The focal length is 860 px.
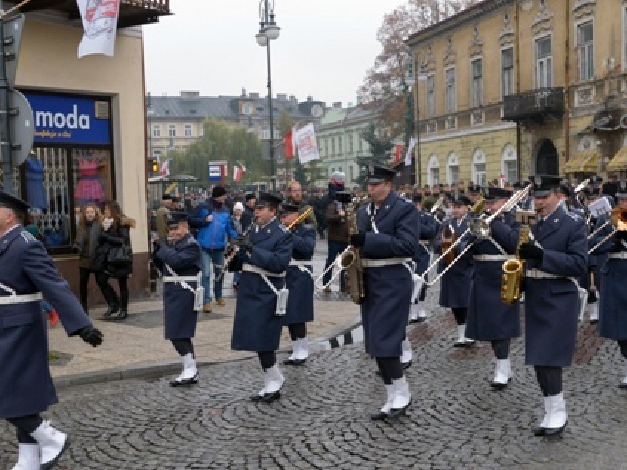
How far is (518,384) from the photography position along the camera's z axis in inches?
323

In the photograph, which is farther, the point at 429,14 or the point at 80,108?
the point at 429,14

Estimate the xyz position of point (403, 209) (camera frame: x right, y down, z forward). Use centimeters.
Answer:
(74, -21, 707)

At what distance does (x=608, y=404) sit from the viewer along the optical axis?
24.0 ft

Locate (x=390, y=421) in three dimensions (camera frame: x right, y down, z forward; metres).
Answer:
(0.63, 1.52, 6.96)

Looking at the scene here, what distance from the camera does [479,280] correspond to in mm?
8609

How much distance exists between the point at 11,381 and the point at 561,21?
33.1m

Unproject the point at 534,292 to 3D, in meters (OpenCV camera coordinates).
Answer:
(1.69, 0.44, 6.60)

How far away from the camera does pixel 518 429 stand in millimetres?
6613

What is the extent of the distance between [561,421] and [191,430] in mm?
2887

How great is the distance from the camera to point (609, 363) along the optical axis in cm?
906

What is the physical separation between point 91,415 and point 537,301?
395 cm

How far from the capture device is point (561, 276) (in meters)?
6.48

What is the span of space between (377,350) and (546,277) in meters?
1.44

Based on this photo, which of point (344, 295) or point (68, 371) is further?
point (344, 295)

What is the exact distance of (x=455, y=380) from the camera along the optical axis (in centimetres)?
852

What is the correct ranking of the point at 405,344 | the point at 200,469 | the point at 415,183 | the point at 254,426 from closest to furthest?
the point at 200,469 → the point at 254,426 → the point at 405,344 → the point at 415,183

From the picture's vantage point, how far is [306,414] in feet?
24.1

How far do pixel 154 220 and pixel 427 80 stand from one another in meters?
30.5

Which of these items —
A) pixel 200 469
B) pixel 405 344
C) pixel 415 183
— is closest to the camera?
pixel 200 469

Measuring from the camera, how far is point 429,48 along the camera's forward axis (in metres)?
45.8

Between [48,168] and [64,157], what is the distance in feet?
1.20

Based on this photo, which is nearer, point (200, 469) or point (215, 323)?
point (200, 469)
